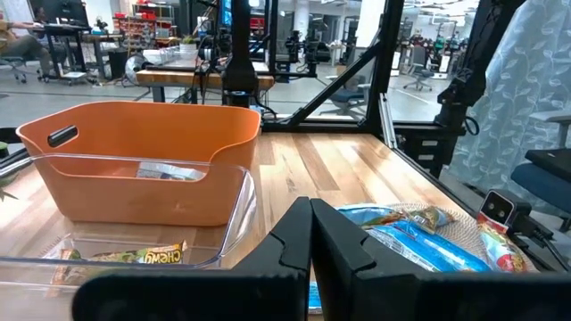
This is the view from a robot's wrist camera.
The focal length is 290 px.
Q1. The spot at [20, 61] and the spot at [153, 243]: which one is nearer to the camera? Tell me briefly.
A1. That's the spot at [153, 243].

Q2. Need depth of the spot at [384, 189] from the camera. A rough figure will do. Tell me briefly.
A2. I'd estimate 19 in.

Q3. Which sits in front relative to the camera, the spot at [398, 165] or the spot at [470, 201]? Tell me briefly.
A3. The spot at [470, 201] is closer.

